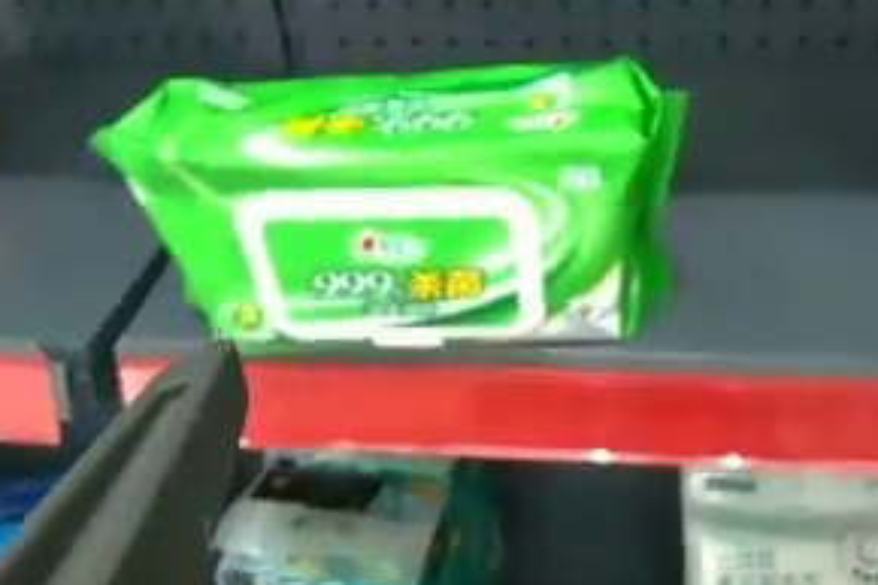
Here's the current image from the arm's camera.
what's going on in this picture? a gripper finger is reaching toward a packaged product on a store-style shelf, with more packages on the level below.
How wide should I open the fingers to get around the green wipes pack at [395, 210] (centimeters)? Approximately 10.9 centimeters
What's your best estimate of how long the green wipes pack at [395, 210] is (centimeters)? Approximately 19.6 centimeters
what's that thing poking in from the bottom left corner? it's a dark grey gripper finger.
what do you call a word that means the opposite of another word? an antonym
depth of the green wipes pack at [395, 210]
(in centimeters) Approximately 36.1 centimeters
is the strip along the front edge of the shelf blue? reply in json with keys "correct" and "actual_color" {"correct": false, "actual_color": "red"}
